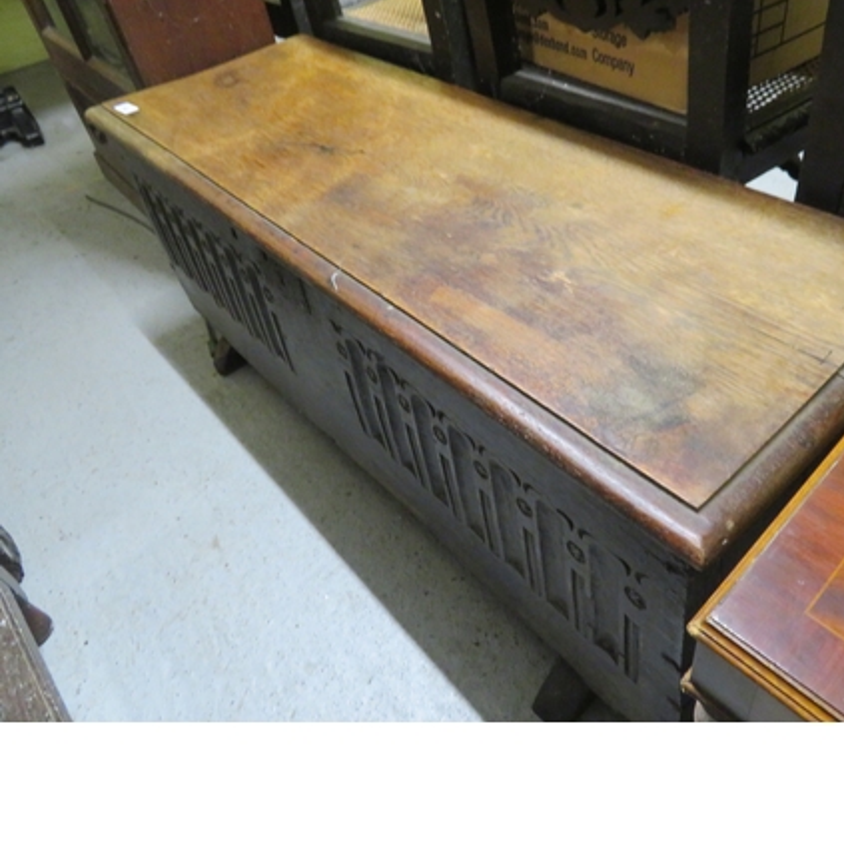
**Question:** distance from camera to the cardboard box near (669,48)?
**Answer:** Approx. 120.3 cm

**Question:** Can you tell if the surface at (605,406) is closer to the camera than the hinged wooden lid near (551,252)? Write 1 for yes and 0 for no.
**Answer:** 1

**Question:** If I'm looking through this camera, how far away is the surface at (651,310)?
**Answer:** Approx. 100.4 cm

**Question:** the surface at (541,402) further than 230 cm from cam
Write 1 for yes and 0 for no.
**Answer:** 0

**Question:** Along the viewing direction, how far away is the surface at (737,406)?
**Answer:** Approx. 89.2 cm

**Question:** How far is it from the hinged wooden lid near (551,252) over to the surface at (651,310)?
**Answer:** Approx. 15.6 cm

